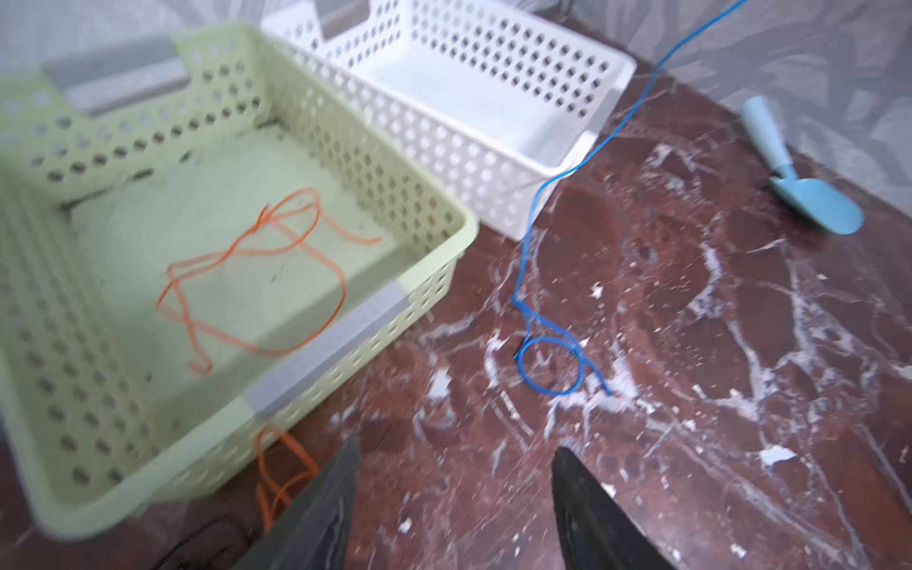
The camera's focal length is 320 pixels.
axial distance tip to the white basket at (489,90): 40.3 centimetres
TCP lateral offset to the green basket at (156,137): 25.8 centimetres to the left
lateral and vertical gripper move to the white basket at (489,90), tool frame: 5.0 centimetres to the right, 11.1 centimetres up
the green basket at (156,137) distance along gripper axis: 24.6 centimetres
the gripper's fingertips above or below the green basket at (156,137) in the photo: below
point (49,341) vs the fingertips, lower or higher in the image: higher
